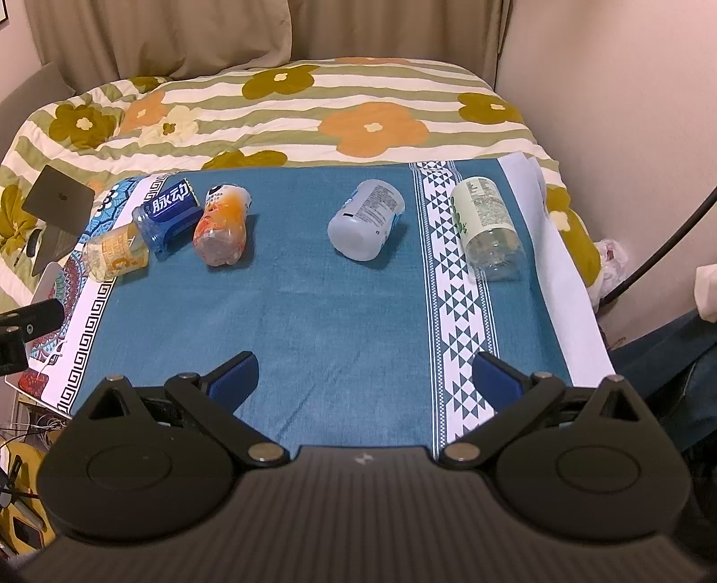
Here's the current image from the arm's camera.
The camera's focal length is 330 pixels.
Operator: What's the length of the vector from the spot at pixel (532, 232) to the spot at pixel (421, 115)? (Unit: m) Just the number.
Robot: 0.652
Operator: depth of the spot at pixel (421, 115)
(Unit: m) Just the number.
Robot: 0.866
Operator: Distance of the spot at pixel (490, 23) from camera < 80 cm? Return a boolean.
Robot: False
